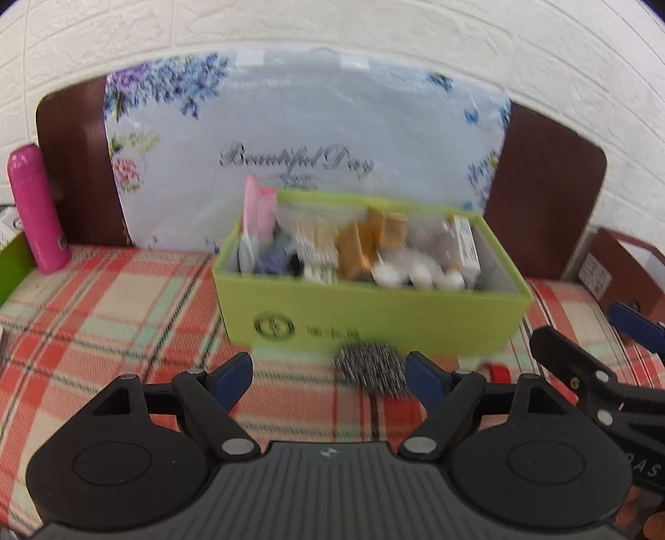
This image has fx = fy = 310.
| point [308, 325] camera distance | 26 centimeters |
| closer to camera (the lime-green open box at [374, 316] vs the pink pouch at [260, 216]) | the lime-green open box |
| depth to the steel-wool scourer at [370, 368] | 24 centimeters |
